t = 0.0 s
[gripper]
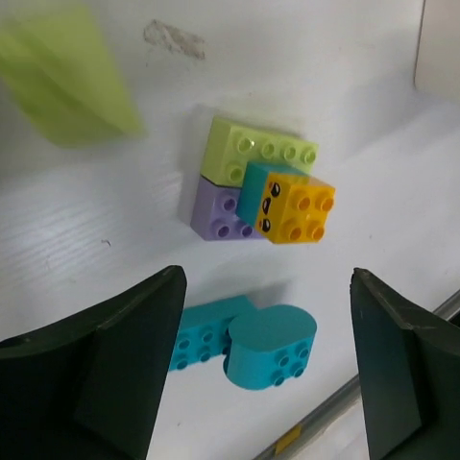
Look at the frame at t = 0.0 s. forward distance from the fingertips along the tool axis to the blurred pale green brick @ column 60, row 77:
6.4 cm.
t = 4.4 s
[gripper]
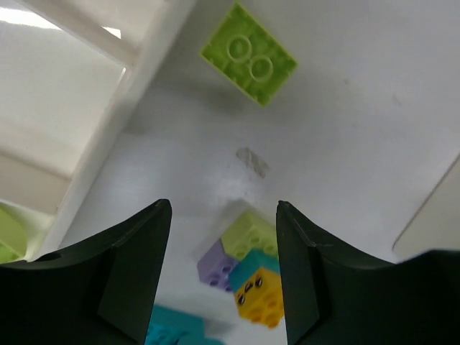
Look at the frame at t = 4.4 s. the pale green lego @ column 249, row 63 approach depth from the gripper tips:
5.8 cm.
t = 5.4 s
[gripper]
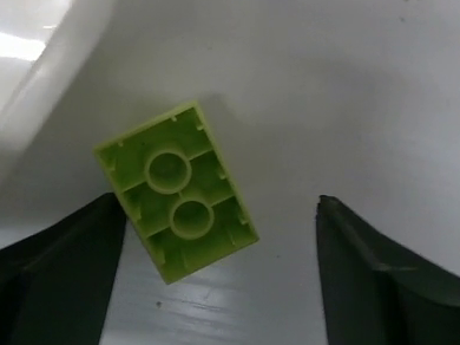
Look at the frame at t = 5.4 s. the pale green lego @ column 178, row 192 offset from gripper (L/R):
0.9 cm left.
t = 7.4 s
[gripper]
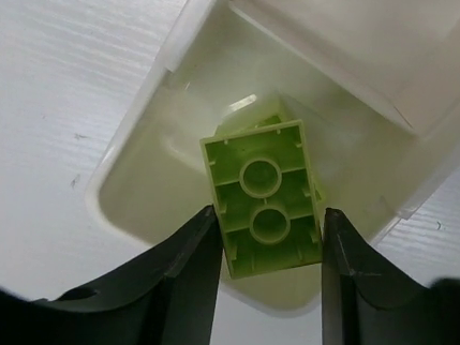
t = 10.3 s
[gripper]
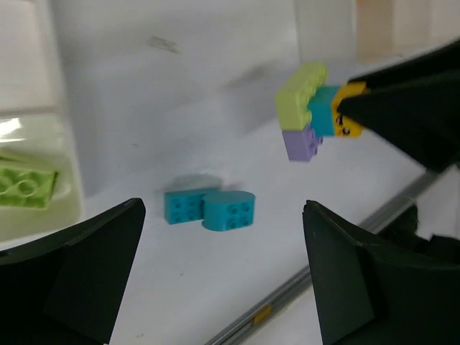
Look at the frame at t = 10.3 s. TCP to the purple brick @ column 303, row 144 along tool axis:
8.6 cm.
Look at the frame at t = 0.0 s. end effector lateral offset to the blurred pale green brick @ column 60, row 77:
8.3 cm left.
